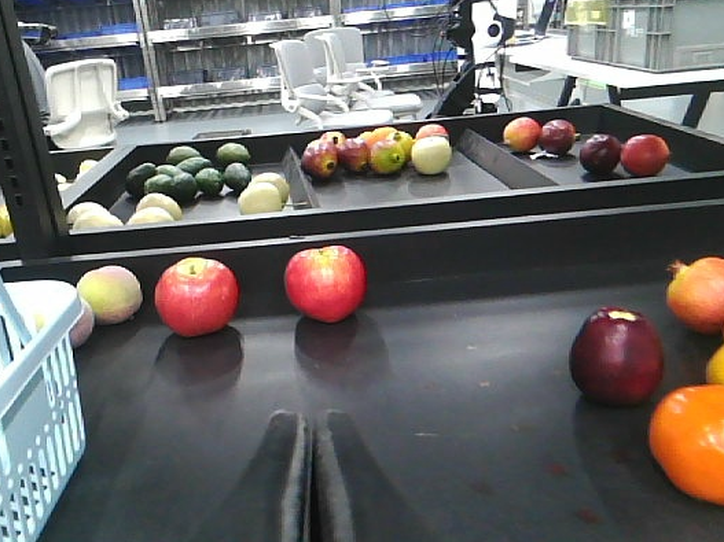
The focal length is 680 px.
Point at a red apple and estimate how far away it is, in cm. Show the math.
Position in the image: (326, 279)
Edges: (285, 284), (366, 284)
Span in pixels = 366 - 285 = 81 px
Actual span: about 9.8 cm
Distance = focal length * actual span / span in pixels = 680 * 9.8 / 81 = 82.3 cm
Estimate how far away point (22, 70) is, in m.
0.90
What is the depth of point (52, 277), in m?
0.92
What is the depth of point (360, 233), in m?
0.92
